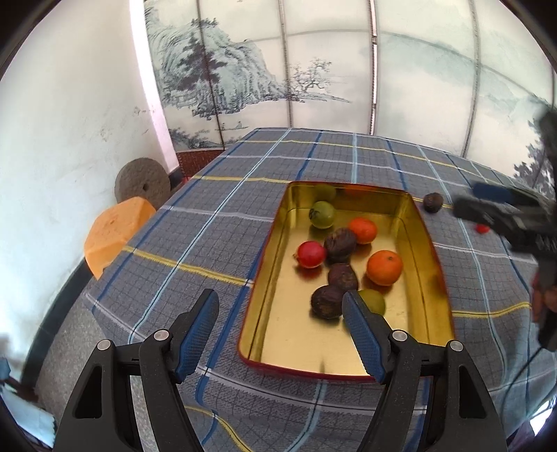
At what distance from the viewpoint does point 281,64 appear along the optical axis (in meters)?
0.88

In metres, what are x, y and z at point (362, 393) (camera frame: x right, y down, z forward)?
(0.072, 0.135, 0.136)

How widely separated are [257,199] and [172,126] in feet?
4.85

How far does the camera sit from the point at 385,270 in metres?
0.20

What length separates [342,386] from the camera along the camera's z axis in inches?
5.68

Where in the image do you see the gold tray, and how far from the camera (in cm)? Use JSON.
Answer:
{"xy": [432, 257], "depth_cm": 18.2}

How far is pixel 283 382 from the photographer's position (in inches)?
6.04

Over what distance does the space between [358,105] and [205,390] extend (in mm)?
1065

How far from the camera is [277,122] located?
3.707 ft

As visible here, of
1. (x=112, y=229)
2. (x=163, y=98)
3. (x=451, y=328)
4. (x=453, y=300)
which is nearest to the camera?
(x=451, y=328)

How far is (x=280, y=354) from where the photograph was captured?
173 mm

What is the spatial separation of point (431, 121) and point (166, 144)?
1790 mm

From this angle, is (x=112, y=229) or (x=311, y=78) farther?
(x=311, y=78)

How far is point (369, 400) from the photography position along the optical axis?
0.423 ft

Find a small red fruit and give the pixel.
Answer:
[481,228]

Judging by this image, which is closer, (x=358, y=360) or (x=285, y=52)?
(x=358, y=360)

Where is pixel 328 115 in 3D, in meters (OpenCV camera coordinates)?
(0.246, -0.601, 0.928)

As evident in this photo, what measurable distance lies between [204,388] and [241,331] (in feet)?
0.26

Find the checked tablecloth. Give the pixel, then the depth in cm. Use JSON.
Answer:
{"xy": [216, 222], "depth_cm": 31.7}

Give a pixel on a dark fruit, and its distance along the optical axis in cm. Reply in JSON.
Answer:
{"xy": [433, 202], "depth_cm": 28.0}

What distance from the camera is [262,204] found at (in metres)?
0.34
